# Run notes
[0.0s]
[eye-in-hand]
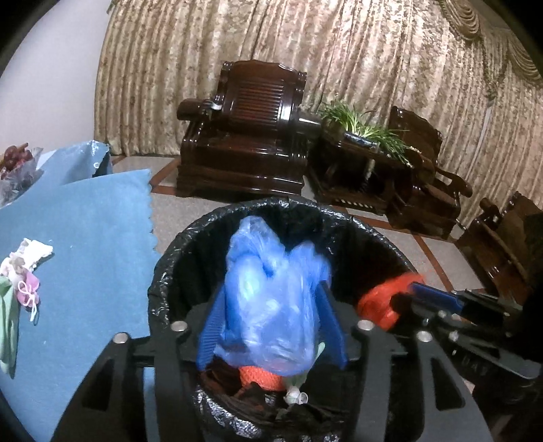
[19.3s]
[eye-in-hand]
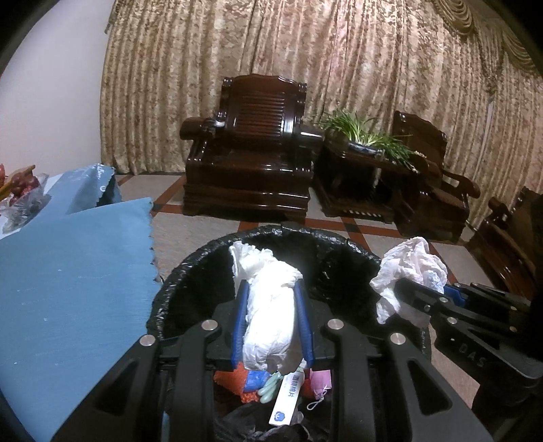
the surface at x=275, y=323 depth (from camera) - 9.2 cm
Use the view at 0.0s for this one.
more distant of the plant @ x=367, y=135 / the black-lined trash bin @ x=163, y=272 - the plant
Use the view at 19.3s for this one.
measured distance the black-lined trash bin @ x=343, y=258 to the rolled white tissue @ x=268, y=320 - 25.7 cm
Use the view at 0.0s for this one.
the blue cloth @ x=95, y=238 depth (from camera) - 22.7 cm
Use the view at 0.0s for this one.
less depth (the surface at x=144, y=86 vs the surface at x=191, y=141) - the surface at x=191, y=141
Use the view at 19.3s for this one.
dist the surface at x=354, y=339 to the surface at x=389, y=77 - 221.0 cm
